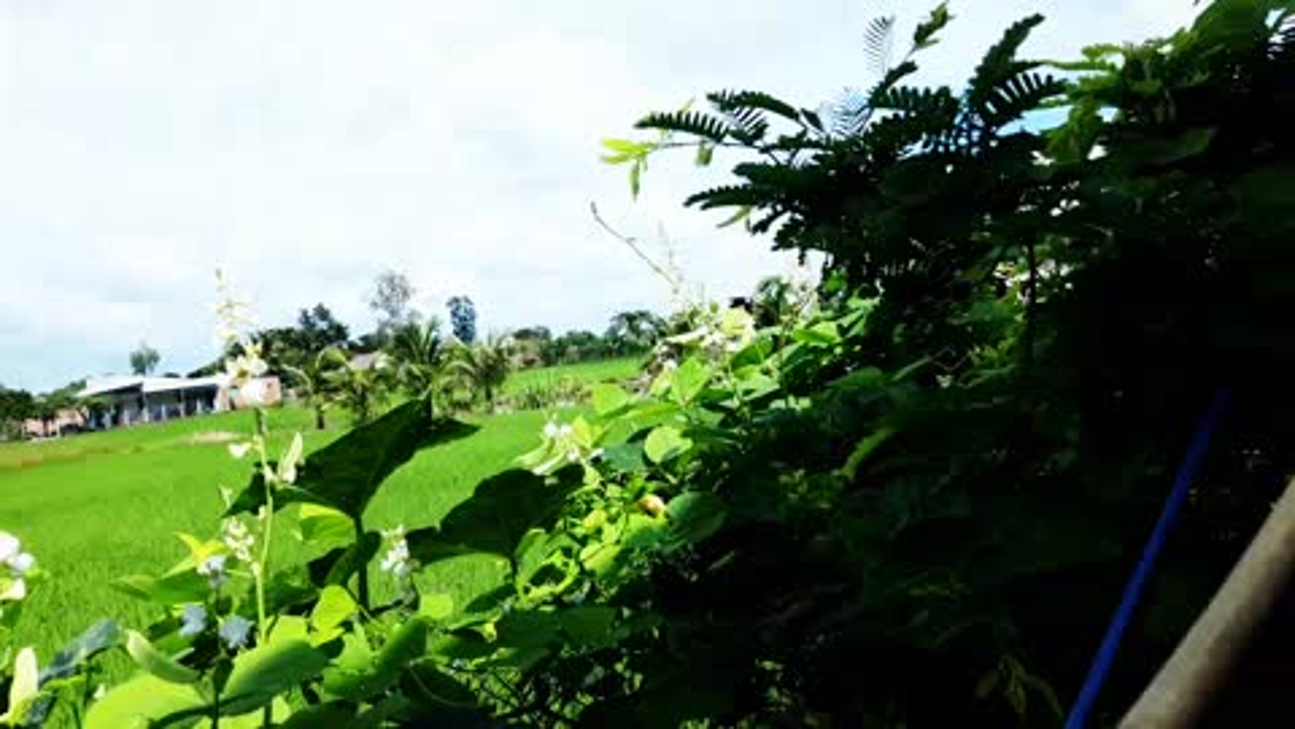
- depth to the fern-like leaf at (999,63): 1.66 m
